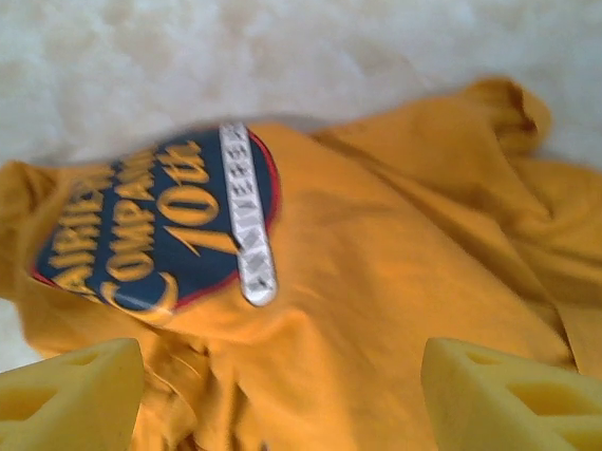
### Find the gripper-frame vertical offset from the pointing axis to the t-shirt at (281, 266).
2.1 inches down

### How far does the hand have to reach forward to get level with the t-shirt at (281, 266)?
about 4.5 inches

